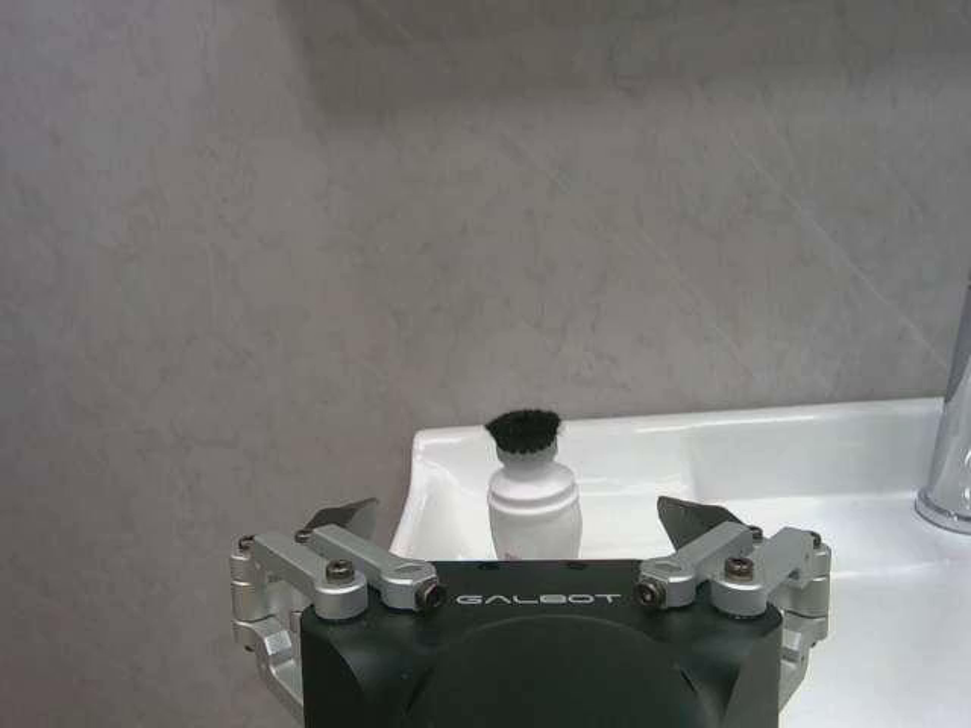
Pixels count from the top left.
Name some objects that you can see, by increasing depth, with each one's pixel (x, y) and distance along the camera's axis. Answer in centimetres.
white bottle with brush: [533, 501], 24.5 cm
white ceramic sink: [897, 651], 36.9 cm
chrome faucet: [944, 501], 41.2 cm

